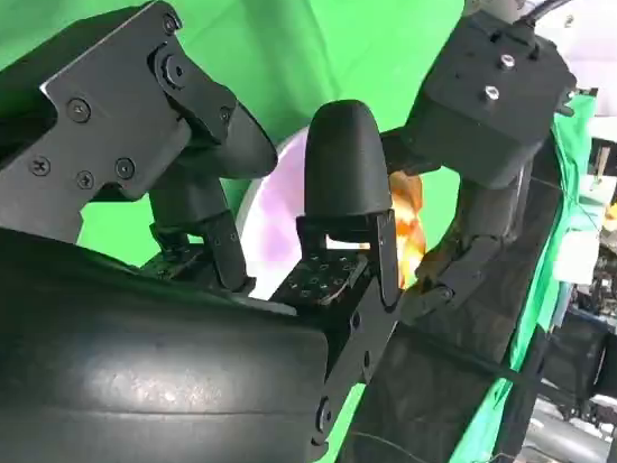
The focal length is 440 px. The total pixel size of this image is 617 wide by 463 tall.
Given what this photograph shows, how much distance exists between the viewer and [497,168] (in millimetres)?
189

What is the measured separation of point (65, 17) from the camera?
17.3 centimetres

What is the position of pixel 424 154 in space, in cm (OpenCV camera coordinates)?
(5.4, -3.6, 19.9)

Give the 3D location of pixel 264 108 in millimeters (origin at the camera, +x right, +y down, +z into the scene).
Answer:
(-28, -78, 276)

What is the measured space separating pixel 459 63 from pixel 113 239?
7.27 inches

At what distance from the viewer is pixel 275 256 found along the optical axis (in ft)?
1.060

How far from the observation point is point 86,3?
177mm

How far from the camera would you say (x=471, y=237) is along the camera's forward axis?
22.1cm

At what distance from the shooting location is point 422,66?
42.9 centimetres

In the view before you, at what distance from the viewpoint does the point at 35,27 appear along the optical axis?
0.167m

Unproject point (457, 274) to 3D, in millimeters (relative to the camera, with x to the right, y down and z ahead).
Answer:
(79, 23, 230)

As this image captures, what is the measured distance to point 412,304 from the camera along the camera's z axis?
0.758 feet

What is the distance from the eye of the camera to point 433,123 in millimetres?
186
